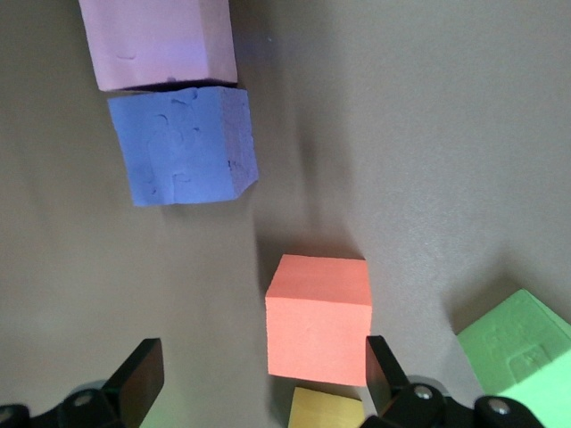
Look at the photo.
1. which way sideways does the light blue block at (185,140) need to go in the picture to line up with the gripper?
Right.
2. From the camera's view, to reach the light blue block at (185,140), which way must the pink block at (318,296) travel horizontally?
Left.
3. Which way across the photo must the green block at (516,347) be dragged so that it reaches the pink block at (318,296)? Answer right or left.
Left.
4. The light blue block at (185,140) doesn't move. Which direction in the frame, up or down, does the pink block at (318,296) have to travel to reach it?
Up.
